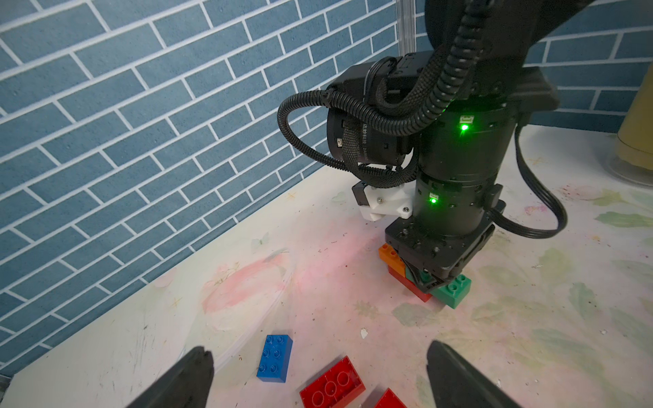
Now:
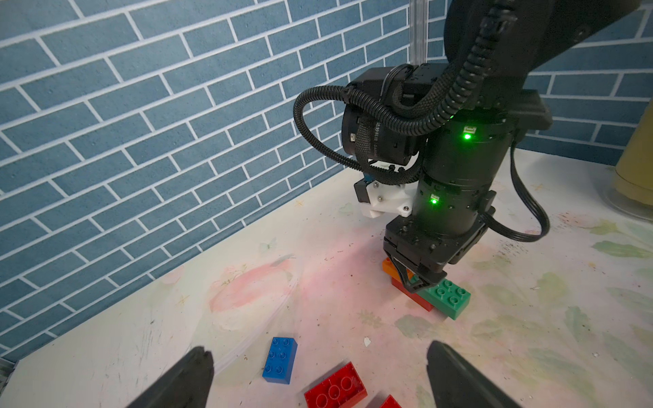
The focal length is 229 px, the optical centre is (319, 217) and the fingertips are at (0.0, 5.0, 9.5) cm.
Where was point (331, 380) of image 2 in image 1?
[327, 377]
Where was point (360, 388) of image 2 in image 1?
[357, 383]
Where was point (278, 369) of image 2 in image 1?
[273, 368]
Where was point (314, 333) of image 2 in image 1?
[310, 327]
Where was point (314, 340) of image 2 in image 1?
[309, 335]
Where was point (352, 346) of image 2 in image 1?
[348, 339]
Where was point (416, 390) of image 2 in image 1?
[416, 380]
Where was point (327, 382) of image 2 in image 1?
[323, 378]
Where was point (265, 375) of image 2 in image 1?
[260, 374]
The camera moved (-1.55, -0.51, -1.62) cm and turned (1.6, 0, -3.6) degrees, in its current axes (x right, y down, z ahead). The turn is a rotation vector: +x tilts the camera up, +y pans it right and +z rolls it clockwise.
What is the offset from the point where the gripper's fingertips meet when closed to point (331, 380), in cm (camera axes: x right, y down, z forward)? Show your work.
Same point in image 1: (327, 377)
Lens distortion: small
Corrected for the turn = (327, 377) rotated by (-1.6, 0, 3.6) degrees = (317, 387)
Parallax in x = 317 − 331 = -14 px
Pixels from centre = 317 − 319 = -2 px
Depth = (focal length × move right − pixels from centre × move ahead) / parallax = (229 × (-1.55) − (-2) × (-1.62)) / (-14) = (-354.95 − 3.24) / (-14) = -358.19 / (-14) = 25.6 cm
Right of the camera ≈ 1.4 cm
Down from the camera ≈ 17.0 cm
Offset = (right, down, depth) − fingertips = (1.4, 17.0, 25.6) − (0.0, 5.0, 9.5) = (1.4, 12.0, 16.1) cm
If I closed now, would that point be between the fingertips? no
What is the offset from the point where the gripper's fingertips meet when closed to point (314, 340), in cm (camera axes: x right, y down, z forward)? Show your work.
Same point in image 1: (309, 335)
Lens distortion: small, but non-square pixels can throw off triangulation
Depth ≈ 32.5 cm
Right of the camera ≈ -0.7 cm
Down from the camera ≈ 16.1 cm
Offset = (right, down, depth) − fingertips = (-0.7, 16.1, 32.5) − (0.0, 5.0, 9.5) = (-0.7, 11.1, 23.0) cm
If I closed now, would that point be between the fingertips? no
